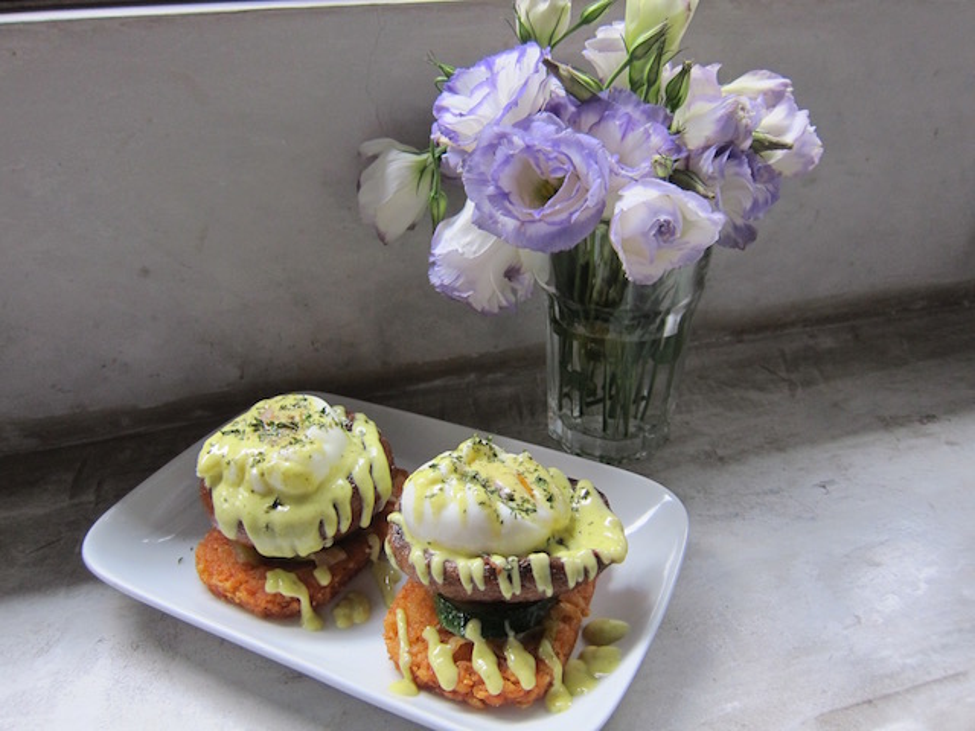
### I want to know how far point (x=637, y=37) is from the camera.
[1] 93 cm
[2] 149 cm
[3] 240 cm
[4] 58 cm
4

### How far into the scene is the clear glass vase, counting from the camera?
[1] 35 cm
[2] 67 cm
2

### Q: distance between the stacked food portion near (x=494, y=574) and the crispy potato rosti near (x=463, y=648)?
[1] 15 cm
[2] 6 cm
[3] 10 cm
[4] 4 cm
4

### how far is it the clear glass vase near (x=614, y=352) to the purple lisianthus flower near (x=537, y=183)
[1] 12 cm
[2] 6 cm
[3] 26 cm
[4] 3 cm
1

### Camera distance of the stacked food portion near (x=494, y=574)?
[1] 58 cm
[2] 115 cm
1

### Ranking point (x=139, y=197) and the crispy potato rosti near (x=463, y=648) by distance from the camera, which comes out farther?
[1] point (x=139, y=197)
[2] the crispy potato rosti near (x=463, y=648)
1

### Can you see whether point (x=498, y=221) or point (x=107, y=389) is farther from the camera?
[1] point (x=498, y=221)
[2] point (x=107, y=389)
2

